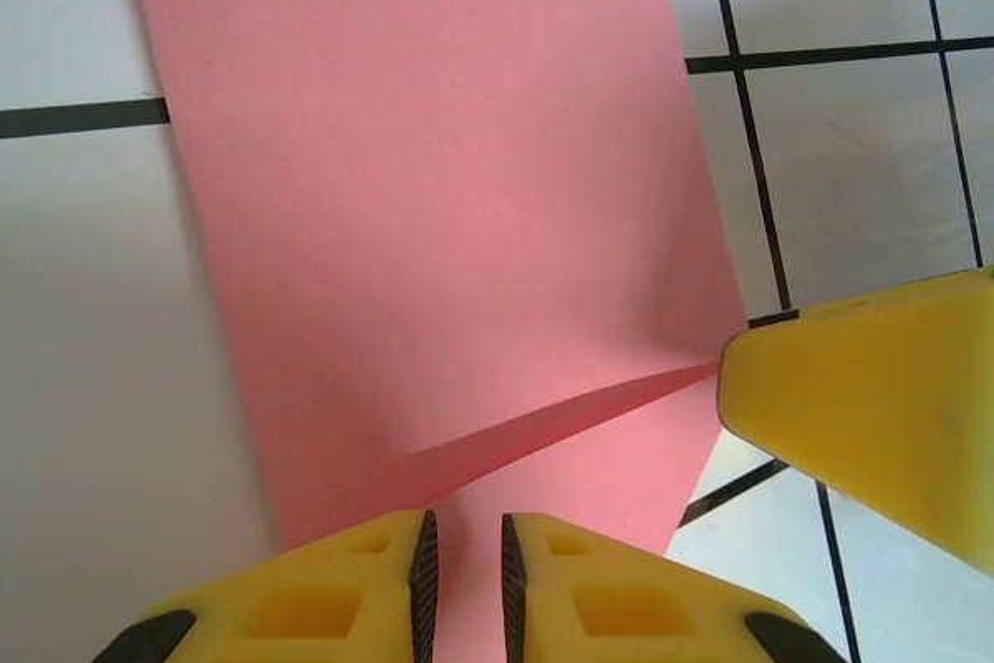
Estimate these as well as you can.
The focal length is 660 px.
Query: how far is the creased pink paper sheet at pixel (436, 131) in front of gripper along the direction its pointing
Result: 55 mm.
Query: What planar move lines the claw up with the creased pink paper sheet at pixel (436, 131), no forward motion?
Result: Left: 6 mm; up: 46 mm.
